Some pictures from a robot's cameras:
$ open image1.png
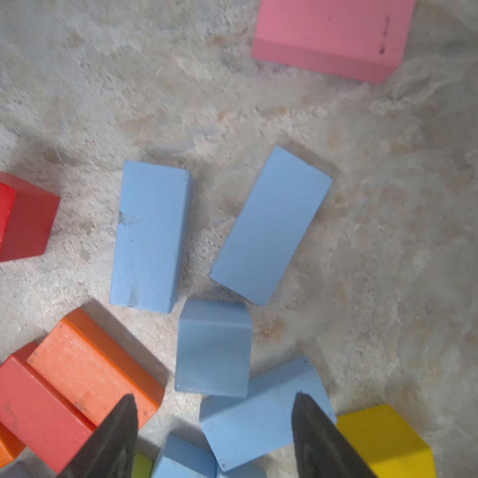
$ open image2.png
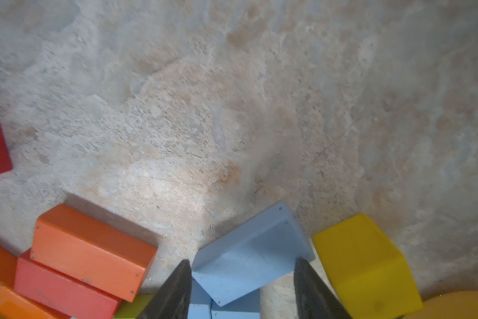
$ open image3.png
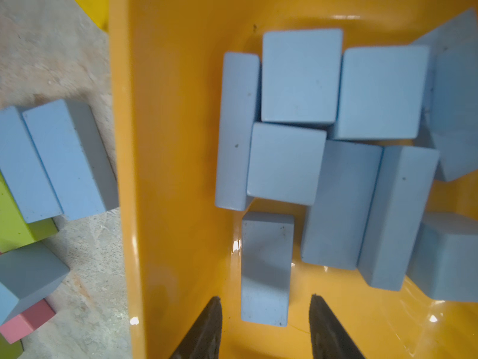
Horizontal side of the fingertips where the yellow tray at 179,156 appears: left
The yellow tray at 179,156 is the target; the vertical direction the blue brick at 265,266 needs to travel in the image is up.
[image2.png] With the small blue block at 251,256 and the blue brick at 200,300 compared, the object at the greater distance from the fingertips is the blue brick.
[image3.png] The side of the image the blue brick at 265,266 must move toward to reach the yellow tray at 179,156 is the left.
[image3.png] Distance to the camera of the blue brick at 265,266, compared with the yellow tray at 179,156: farther.
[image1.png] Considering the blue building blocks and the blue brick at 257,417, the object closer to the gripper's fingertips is the blue brick.
